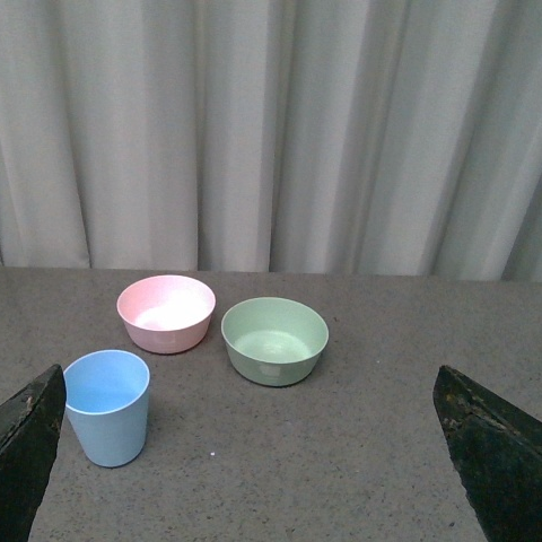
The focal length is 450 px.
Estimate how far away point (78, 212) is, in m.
0.67
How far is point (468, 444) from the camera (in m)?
0.09
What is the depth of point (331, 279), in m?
0.69
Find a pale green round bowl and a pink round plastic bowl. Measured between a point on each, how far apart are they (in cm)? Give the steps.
Pale green round bowl: at (274, 335), depth: about 55.4 cm
Pink round plastic bowl: at (164, 309), depth: about 60.3 cm
Gap in the image plane: about 14.3 cm
Depth gap = 60.3 - 55.4 = 4.9 cm
Straight-line distance = sqrt(gap in the image plane^2 + depth gap^2) = sqrt(14.3^2 + 4.9^2) = 15.1 cm
